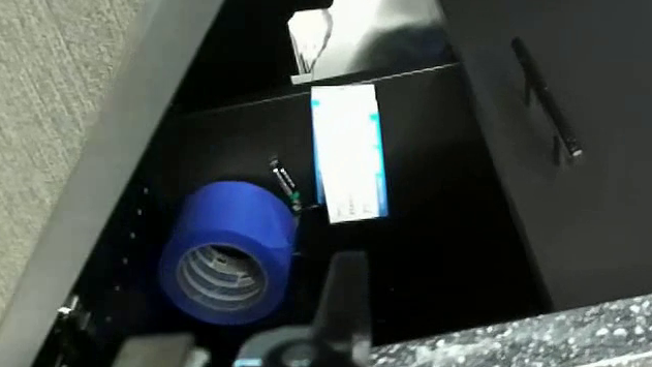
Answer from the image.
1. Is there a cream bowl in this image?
no
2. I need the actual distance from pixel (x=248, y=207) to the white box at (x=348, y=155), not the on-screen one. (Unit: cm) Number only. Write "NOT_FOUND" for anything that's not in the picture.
10.5
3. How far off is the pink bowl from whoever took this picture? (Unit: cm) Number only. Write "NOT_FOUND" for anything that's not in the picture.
NOT_FOUND
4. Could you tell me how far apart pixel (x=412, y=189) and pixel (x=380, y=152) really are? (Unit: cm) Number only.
5.3
